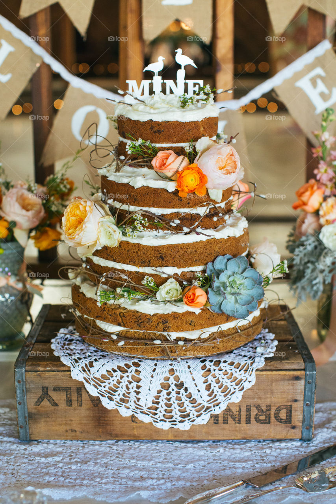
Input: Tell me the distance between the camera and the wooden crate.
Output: 1.27 m
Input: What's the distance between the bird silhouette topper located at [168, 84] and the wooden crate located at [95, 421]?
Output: 0.56 m
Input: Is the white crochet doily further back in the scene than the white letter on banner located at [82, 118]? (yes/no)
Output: no
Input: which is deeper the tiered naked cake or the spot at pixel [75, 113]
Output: the spot at pixel [75, 113]
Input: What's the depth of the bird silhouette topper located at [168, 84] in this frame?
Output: 1.27 m
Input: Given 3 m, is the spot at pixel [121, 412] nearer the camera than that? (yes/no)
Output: yes
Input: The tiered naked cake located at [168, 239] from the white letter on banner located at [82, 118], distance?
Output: 0.63 m
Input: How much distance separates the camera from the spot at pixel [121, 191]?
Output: 1.23 m
